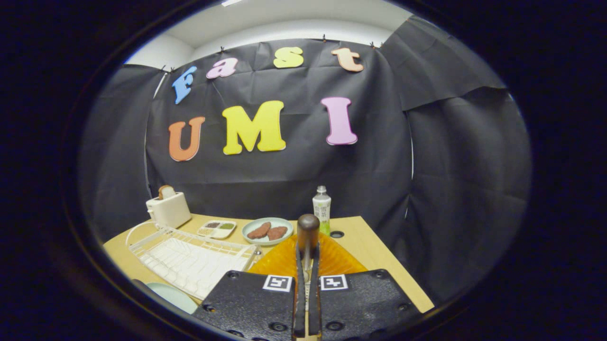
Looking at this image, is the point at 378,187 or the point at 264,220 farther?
the point at 378,187

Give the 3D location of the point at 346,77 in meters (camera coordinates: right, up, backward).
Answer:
(0.241, 0.693, -0.750)

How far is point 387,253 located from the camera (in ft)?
1.100

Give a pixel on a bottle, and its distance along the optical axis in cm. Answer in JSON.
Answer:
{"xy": [321, 208], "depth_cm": 48.6}

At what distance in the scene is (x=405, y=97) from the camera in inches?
26.56

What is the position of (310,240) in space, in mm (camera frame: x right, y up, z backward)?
(2, -55, -100)

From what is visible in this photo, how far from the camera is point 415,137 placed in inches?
27.81

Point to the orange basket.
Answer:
[284, 258]

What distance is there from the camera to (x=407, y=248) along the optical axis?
0.761 m

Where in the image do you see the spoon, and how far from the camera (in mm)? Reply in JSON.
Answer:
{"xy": [308, 237], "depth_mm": 99}

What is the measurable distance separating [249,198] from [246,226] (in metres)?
0.248

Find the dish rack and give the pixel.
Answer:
(189,258)

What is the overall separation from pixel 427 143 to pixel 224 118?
45.29 inches

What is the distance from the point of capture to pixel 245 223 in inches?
25.43

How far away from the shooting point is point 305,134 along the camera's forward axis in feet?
2.574

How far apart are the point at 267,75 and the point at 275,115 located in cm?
34.4

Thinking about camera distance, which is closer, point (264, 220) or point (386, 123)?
point (264, 220)

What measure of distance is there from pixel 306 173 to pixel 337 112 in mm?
428

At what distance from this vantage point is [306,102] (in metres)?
0.768

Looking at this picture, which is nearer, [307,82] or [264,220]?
[264,220]

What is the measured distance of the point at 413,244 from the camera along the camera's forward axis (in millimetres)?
705
